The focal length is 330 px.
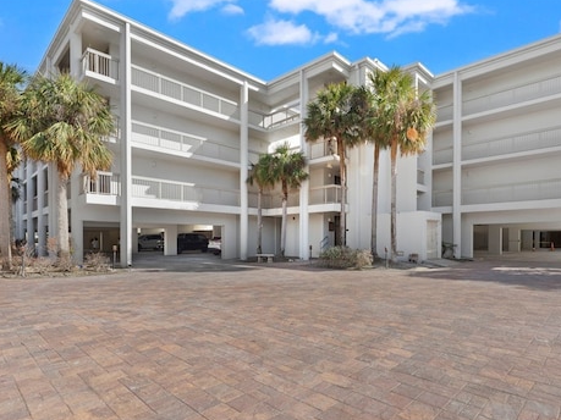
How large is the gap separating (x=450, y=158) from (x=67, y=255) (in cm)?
2229

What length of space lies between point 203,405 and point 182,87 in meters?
18.7

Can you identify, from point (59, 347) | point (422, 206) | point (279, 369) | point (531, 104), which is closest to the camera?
point (279, 369)

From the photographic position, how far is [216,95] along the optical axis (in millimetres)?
21454

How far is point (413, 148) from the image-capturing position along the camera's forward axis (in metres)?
15.9

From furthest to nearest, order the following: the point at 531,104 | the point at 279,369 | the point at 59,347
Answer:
the point at 531,104
the point at 59,347
the point at 279,369

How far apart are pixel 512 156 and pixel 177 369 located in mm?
21814

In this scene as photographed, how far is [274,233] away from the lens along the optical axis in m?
24.0

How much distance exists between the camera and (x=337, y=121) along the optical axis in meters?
16.1

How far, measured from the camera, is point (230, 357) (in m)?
4.26

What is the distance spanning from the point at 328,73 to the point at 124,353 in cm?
1976

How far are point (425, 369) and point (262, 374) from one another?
6.29 feet

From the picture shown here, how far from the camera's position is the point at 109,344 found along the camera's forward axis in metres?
4.73

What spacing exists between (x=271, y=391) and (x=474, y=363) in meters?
2.55

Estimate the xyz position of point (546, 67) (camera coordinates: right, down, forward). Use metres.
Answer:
(16.00, -8.54, 19.19)

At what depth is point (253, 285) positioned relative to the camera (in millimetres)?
10306

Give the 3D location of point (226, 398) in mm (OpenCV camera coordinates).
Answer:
(-513, 1825, 3188)

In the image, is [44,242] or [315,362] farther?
[44,242]

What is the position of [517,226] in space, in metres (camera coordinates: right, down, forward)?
(20.52, 1.42, 27.60)

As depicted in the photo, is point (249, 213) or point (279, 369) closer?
point (279, 369)

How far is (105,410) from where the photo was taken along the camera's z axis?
3026 millimetres

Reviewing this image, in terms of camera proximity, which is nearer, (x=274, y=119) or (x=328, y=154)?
(x=328, y=154)

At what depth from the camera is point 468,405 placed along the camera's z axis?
9.74 feet
